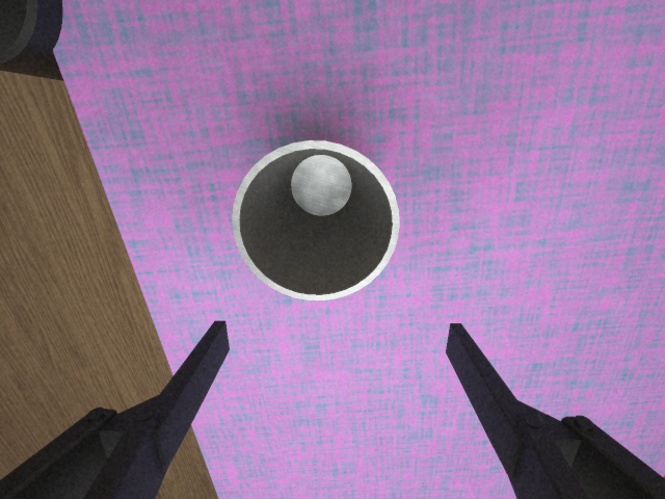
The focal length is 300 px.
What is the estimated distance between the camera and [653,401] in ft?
1.01

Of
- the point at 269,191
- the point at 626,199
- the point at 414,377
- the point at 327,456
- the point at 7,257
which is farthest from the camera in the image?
the point at 7,257

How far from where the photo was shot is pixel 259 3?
0.597 ft

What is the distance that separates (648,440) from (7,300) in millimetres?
1967

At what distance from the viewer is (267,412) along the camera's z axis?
309 mm

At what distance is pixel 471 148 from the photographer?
0.21 m

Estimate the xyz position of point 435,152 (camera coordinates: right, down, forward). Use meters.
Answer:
(0.073, -0.069, 0.215)

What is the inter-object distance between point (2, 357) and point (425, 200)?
2.04 metres

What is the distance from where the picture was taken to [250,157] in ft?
0.71

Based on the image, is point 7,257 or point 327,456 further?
point 7,257

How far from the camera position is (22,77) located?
3.212ft

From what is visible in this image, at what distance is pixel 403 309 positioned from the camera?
264mm

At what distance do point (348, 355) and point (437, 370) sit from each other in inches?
3.46

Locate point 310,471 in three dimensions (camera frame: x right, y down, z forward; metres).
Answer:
(-0.025, 0.251, 0.344)

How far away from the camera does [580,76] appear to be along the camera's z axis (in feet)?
0.65

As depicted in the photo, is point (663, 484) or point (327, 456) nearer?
point (663, 484)

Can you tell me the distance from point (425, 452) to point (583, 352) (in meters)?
0.19

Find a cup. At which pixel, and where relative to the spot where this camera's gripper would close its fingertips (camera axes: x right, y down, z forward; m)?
(316, 220), offset (-0.014, -0.063, 0.072)
